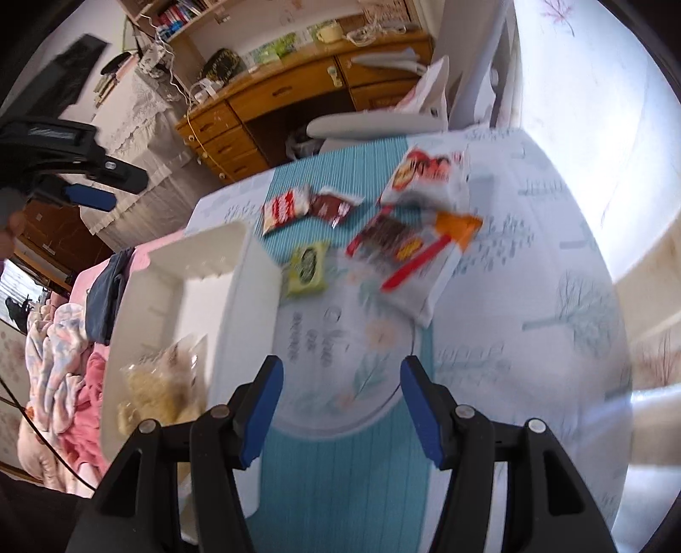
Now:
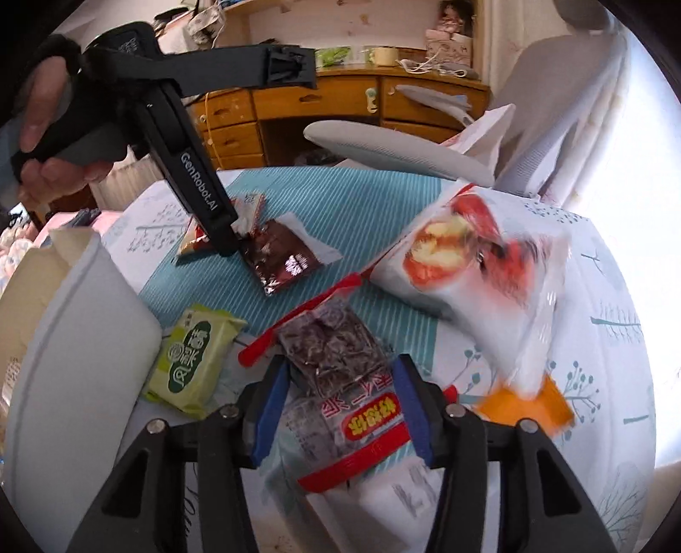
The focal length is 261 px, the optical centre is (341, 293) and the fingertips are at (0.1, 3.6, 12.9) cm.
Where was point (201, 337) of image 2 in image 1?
[311, 254]
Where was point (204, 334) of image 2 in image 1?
[312, 253]
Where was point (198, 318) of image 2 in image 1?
[304, 248]
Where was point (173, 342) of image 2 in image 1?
[295, 264]
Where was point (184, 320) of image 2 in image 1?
[296, 253]
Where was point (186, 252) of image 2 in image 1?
[269, 230]
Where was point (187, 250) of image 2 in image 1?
[273, 225]
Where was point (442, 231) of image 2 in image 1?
[405, 168]
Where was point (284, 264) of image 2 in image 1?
[337, 211]
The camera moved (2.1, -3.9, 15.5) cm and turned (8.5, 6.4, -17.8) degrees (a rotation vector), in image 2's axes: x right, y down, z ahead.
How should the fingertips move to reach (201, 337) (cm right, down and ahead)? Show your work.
In image 1: (311, 254)
Lens distortion: too large to triangulate
Depth ≈ 12.8 cm
Right of the camera ≈ -7.7 cm
Down from the camera ≈ 2.5 cm
Offset = (right, down, depth) - fingertips = (-7.7, 2.5, 12.8) - (0.1, 3.6, 12.9) = (-7.8, -1.1, -0.1) cm
Is that point where the fingertips would close? no
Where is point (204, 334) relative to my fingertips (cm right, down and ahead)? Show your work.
In image 1: (312, 253)
Lens distortion: too large to triangulate
Depth ≈ 12.9 cm
Right of the camera ≈ -7.6 cm
Down from the camera ≈ 2.3 cm
Offset = (right, down, depth) - fingertips = (-7.6, 2.3, 12.9) - (0.1, 3.6, 12.9) = (-7.7, -1.3, 0.0) cm
Is that point where the fingertips would close? no
